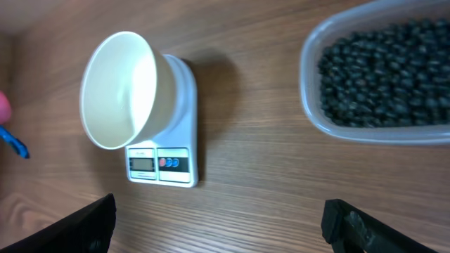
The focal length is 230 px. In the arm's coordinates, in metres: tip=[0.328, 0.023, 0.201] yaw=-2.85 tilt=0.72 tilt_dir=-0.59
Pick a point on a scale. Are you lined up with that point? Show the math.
Scale: at (162, 158)
Going straight down, the gripper lands at: (307, 171)
Offset right in the image ≈ -0.223 m
Offset up in the image ≈ 0.011 m
Image right, in the arm's axes = (cos(yaw), sin(yaw)) = (cos(-2.85), sin(-2.85)) = (-0.958, -0.287)
Image up, in the arm's axes = (-sin(yaw), cos(yaw)) = (0.287, -0.958)
Move = offset right × image right + offset up × image up = -0.223 × (-0.958, -0.287) + 0.011 × (0.287, -0.958) = (0.217, 0.053) m
Goal = tip + move = (0.328, 0.023) + (0.217, 0.053) = (0.545, 0.076) m
Distance to move = √(0.217² + 0.053²) = 0.223 m
Lined up (within 0.02 m)? 0.223 ≥ 0.02, so no
